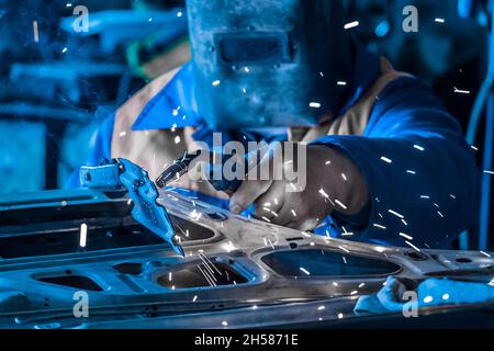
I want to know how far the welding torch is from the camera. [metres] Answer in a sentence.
The camera is 1.62 meters from the welding torch.
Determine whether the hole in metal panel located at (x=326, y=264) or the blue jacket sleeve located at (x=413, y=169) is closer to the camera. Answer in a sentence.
The hole in metal panel is closer.
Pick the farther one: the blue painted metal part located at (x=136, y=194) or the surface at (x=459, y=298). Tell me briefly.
The blue painted metal part located at (x=136, y=194), I'd say.
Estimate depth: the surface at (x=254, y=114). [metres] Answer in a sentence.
The surface at (x=254, y=114) sits about 2.21 meters away.
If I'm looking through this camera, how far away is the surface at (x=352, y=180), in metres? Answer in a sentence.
I'd estimate 1.82 meters.
